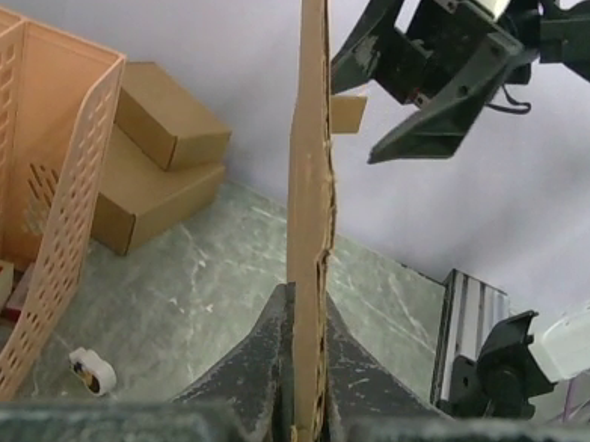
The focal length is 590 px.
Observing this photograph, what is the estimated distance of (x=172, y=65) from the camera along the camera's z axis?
0.89 m

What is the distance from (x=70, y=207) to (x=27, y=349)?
0.14m

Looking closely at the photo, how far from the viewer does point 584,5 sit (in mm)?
438

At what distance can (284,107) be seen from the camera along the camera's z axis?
0.87 meters

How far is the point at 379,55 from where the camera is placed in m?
0.47

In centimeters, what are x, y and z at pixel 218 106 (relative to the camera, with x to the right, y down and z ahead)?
(-11.6, -17.3, 89.6)

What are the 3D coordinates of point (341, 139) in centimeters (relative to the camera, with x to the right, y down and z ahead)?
(6.9, -11.9, 86.8)

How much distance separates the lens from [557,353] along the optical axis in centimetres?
56.7

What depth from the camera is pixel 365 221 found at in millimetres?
924

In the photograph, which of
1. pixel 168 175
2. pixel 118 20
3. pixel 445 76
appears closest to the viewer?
pixel 445 76

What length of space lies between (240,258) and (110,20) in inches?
16.38

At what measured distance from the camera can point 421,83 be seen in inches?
18.45

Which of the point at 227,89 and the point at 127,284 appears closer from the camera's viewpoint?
the point at 127,284

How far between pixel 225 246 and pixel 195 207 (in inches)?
2.73

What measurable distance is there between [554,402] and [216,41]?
705 millimetres

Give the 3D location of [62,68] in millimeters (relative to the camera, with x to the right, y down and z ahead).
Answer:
(-193, -127, 495)

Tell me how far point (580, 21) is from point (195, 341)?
1.541ft

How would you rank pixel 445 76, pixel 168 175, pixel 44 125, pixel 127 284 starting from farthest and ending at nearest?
pixel 168 175 > pixel 127 284 > pixel 44 125 > pixel 445 76

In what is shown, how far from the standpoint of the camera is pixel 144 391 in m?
0.57

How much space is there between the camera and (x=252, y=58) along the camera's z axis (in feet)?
2.77

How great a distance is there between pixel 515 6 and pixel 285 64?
419 mm

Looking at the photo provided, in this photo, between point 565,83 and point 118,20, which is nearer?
point 565,83

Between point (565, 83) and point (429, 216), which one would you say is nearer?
point (565, 83)
